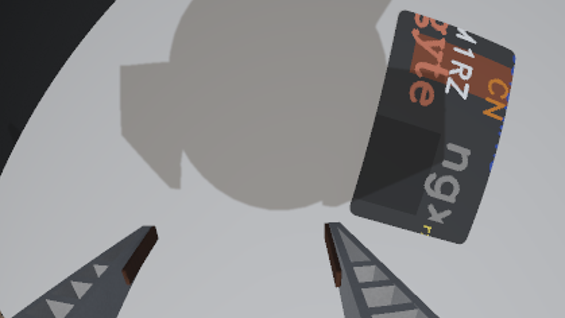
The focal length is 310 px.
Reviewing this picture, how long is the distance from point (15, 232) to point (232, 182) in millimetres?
197

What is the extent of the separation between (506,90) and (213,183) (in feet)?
0.432

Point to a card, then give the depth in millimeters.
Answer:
[434,130], 110 millimeters

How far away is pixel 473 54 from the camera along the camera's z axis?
10.3 centimetres

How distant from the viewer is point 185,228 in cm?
13.7

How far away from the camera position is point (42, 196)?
0.158 m

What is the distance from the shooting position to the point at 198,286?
5.49 inches

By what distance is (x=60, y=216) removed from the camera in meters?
0.156

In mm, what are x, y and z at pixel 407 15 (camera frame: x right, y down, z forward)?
(50, -58, 107)

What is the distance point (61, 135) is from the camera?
0.486ft

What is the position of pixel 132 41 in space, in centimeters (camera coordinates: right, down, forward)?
(-7.3, -5.9, 13.2)

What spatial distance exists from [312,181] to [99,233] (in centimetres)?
12.3

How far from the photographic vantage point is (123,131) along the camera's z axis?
0.138m

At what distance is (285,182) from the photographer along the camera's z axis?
0.410 feet

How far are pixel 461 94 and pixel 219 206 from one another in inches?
4.42
